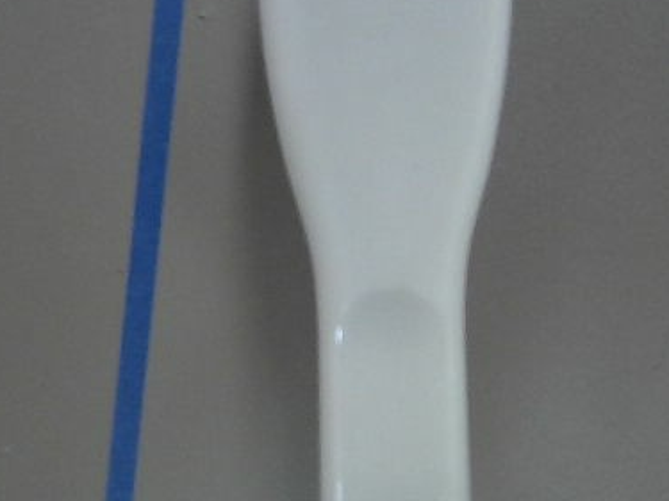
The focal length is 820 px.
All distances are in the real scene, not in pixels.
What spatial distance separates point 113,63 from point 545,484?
0.200 meters

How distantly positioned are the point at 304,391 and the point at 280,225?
5.7 cm

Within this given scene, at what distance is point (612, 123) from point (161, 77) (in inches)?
5.75

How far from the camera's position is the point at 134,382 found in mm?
285

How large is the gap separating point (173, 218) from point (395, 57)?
0.525ft

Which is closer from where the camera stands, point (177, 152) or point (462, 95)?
point (462, 95)

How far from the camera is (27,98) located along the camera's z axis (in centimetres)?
28.0

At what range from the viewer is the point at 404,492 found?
130 mm

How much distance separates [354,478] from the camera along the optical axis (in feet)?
0.430

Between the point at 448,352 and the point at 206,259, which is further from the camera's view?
the point at 206,259

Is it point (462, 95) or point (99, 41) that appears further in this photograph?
point (99, 41)

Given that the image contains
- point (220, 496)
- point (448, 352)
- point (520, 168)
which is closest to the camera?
point (448, 352)

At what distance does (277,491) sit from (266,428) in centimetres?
2.2

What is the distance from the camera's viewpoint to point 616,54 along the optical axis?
25.8 cm

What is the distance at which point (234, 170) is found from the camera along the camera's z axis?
0.900ft

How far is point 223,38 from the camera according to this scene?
27.0 cm

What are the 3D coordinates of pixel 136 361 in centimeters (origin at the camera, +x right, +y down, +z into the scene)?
(-6.9, 3.8, 28.4)

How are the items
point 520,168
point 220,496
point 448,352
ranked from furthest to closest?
point 220,496
point 520,168
point 448,352

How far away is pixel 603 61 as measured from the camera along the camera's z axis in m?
0.259

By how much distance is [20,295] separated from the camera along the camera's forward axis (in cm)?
28.7

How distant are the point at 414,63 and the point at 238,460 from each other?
18.9 cm

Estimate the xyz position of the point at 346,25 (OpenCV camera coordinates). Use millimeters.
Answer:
(2, -36, 133)

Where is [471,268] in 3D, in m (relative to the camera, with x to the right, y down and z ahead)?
(0.045, 0.006, 0.269)
